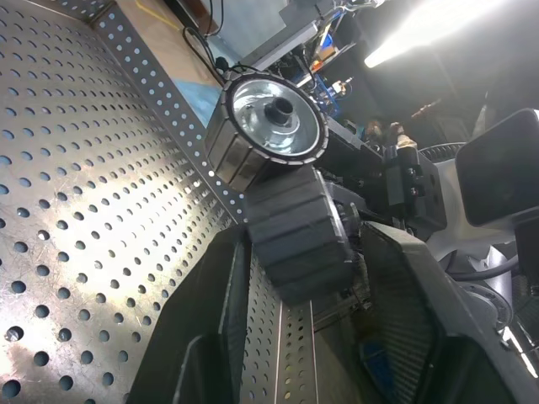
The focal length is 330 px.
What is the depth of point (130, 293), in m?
0.199
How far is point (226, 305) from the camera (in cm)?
6.9
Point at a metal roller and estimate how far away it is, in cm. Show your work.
Position in the image: (266, 128)
Opposite edges: (239, 75), (280, 173)
Size in pixels = √((280 − 239)² + (173 − 75)²) = 106 px
True size ≈ 3.5 cm
Depth = focal length × true size / size in pixels = 330 × 3.5 / 106 = 10.9 cm
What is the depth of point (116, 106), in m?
0.305
